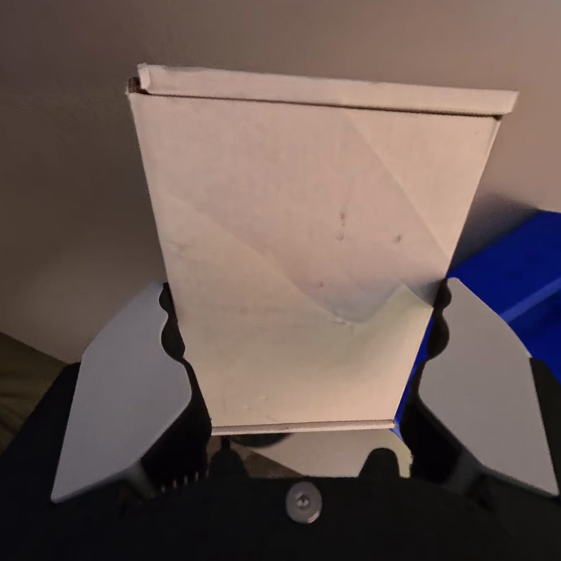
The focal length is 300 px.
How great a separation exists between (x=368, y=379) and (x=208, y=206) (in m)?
0.103

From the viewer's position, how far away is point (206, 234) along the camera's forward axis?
0.105 m

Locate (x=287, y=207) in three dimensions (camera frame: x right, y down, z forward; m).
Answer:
(0.003, -0.024, 0.100)

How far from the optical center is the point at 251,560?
0.043 meters

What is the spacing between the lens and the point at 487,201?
0.985ft

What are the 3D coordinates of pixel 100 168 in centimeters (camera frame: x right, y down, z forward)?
(-13.8, -8.7, 25.7)

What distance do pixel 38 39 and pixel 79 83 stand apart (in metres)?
0.029

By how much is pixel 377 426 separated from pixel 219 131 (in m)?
0.154

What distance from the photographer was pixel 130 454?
63 mm

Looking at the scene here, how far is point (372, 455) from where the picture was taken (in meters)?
0.058

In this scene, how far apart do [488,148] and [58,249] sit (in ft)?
1.040

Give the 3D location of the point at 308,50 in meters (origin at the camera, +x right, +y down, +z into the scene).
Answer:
(0.023, -0.172, 0.232)

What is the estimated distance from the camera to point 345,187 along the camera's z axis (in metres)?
0.097

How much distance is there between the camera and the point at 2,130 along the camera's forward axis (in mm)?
241

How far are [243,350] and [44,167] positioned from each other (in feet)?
0.766

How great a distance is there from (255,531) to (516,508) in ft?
0.147

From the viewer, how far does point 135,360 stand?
0.283ft

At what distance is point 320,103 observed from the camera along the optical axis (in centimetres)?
8.7
